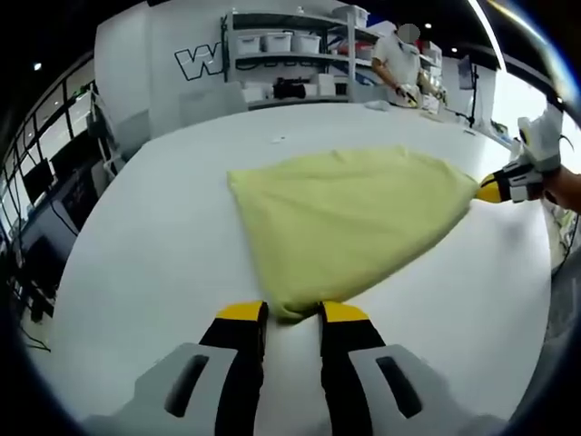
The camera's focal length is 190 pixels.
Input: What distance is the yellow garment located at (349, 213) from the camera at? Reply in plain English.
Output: In this image, the depth of the yellow garment located at (349, 213) is roughly 6.9 inches.
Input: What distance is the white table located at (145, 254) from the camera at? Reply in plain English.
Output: In this image, the depth of the white table located at (145, 254) is roughly 6.2 inches.
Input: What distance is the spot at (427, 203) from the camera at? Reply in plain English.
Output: In this image, the depth of the spot at (427, 203) is roughly 7.4 inches.
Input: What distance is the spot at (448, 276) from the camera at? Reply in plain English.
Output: In this image, the depth of the spot at (448, 276) is roughly 4.8 inches.
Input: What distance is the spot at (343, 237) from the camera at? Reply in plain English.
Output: In this image, the depth of the spot at (343, 237) is roughly 6.0 inches.
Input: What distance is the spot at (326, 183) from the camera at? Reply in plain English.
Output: In this image, the depth of the spot at (326, 183) is roughly 9.0 inches.
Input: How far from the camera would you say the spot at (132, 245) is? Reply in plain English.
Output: Seen from the camera, the spot at (132, 245) lies at a depth of 6.6 inches.
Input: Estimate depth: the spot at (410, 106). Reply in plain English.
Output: Seen from the camera, the spot at (410, 106) lies at a depth of 44.4 inches.
